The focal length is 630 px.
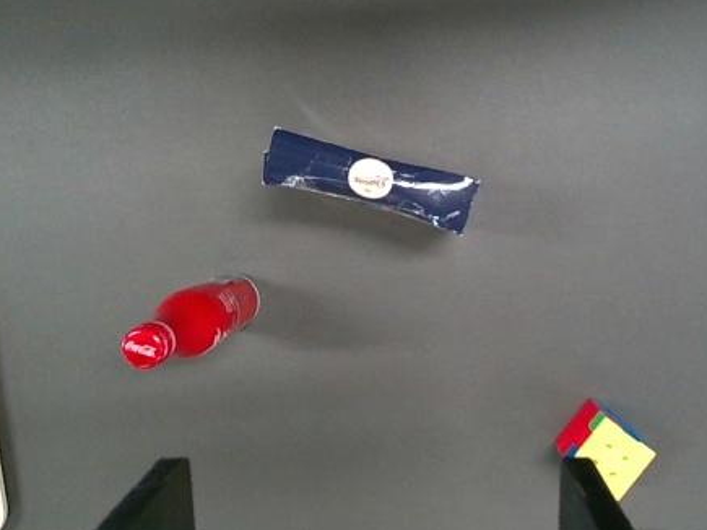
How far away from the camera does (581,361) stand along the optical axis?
574mm

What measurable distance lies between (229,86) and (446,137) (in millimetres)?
203

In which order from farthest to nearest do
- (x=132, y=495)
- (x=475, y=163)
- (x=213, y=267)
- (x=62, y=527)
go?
(x=62, y=527), (x=213, y=267), (x=475, y=163), (x=132, y=495)

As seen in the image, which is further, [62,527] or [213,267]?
[62,527]

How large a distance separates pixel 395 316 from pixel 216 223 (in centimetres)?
18.8

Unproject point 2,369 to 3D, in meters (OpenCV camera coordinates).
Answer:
(-0.338, 0.101, 0.636)

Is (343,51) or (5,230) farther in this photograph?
(5,230)

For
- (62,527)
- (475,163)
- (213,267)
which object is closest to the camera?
(475,163)

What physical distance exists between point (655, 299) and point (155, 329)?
1.420 ft

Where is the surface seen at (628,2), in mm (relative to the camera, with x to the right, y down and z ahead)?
(245, -235, 534)

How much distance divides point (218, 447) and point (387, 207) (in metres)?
0.31

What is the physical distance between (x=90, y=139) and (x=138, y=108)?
55 millimetres

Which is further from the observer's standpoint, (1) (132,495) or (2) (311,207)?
(2) (311,207)

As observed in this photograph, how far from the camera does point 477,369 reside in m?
0.59

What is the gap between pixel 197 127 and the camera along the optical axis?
588mm

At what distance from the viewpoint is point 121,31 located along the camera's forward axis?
0.58 metres

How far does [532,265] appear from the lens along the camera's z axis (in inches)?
22.42

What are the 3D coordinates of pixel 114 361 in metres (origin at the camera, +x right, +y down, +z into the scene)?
(-0.228, 0.093, 0.623)

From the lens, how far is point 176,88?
586 mm

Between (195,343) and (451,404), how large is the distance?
0.25 m

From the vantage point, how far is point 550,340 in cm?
57.5

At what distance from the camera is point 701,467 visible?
22.57 inches

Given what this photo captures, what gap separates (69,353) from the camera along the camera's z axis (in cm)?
62.7
